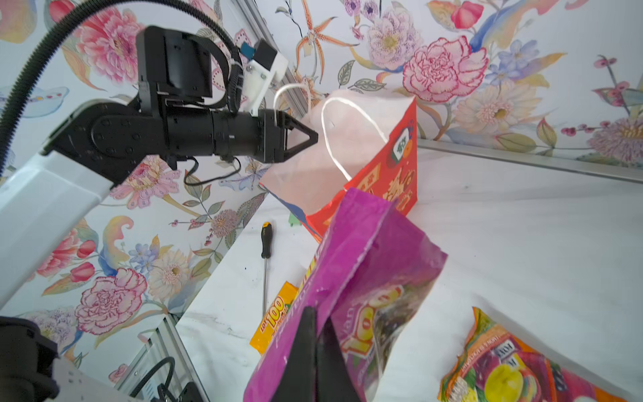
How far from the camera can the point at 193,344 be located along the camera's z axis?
564 millimetres

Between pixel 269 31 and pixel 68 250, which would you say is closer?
pixel 68 250

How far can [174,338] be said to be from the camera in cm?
59.6

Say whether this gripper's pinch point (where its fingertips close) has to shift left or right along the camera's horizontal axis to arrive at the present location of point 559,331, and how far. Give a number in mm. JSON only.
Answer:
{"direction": "right", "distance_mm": 340}

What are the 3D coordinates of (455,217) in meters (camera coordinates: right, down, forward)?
(0.283, 0.050, 0.445)

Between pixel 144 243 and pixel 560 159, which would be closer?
pixel 560 159

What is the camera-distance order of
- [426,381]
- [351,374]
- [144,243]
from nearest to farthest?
[351,374] → [426,381] → [144,243]

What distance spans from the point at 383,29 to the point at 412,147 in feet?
0.890

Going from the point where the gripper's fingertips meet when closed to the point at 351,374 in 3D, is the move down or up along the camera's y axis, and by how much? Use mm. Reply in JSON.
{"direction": "down", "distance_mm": 22}

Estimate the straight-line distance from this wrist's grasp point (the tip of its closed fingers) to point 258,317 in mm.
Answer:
499

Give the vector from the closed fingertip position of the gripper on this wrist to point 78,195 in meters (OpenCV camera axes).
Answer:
(-0.212, -0.046, 0.109)

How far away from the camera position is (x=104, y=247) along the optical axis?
51.8 centimetres

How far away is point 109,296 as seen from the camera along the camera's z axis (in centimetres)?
54.9

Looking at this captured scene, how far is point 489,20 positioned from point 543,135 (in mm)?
235

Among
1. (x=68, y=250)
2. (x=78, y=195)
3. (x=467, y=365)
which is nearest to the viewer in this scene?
(x=78, y=195)

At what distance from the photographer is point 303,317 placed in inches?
3.28

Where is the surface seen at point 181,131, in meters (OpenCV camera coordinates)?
(-0.151, -0.063, 0.258)

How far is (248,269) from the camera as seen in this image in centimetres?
60.9

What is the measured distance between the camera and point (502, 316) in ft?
1.121

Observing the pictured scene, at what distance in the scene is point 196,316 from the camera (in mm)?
604

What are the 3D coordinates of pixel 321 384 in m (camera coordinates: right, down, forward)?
(0.002, 0.047, 0.059)

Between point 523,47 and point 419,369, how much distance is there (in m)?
0.505

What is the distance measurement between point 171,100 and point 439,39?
1.499 ft

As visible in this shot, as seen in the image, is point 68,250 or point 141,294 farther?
point 141,294

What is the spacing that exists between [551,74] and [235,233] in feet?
2.686

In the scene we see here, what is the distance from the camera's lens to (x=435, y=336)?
14.32 inches

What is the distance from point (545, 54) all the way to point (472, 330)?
41.0 centimetres
